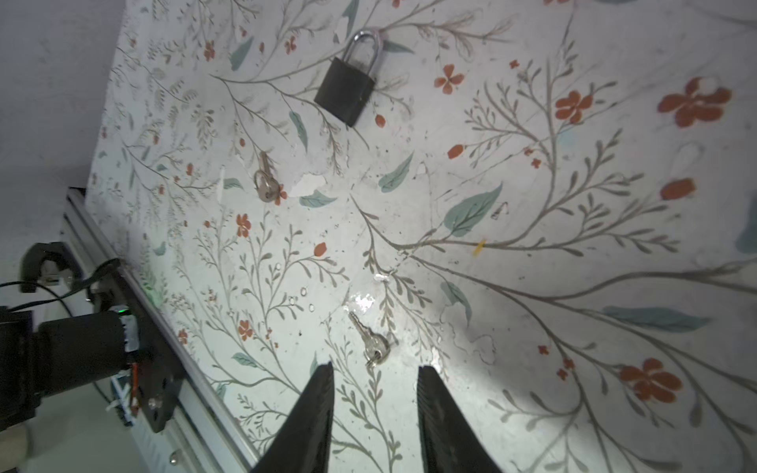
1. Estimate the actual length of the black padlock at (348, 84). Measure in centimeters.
5.4
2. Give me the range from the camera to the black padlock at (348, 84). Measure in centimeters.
15.5
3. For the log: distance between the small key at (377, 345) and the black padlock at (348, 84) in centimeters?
14.4
